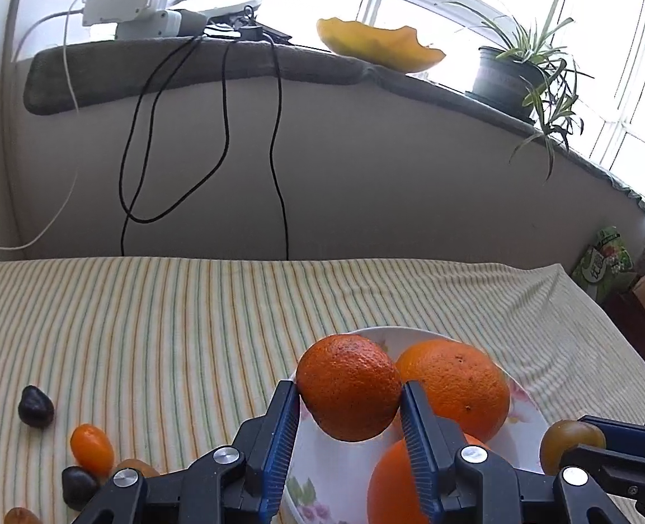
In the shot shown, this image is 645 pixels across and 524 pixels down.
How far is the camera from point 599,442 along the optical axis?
0.101 meters

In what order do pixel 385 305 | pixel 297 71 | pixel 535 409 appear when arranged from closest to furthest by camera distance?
pixel 535 409
pixel 385 305
pixel 297 71

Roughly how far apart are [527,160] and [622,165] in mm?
1799

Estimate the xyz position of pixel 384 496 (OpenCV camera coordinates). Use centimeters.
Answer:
(2.3, 9.0, 10.9)

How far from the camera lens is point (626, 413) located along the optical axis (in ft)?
0.755

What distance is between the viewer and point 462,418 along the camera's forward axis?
15.0 centimetres

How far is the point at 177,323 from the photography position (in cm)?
23.4

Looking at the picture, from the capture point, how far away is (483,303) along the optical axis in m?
0.340

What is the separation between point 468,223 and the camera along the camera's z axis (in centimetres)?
56.1

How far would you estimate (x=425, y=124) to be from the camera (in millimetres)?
433

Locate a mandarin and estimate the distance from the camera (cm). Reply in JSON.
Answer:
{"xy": [349, 387], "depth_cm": 10.1}

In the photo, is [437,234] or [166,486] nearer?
[166,486]

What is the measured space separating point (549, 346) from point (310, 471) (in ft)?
0.975

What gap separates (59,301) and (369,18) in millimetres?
1217

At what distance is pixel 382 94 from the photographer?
0.396 metres

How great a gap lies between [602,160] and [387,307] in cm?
214.9

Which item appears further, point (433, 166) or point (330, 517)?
point (433, 166)

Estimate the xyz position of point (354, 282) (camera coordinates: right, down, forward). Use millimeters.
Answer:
(30, 19, 321)
